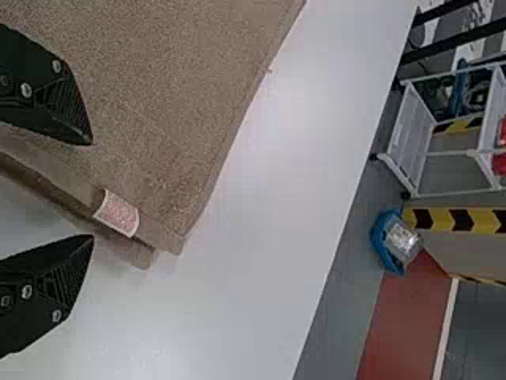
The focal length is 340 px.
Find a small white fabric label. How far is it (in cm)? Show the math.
Position in the image: (116, 214)
Edge pixels: (102, 205), (139, 223)
Size in pixels = sqrt((139 - 102)^2 + (223 - 205)^2) = 41 px
Real size ≈ 2.4 cm
Depth = focal length * real size / size in pixels = 340 * 2.4 / 41 = 19.9 cm
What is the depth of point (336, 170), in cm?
35.8
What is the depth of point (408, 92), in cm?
199.0
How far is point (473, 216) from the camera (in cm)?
173.0
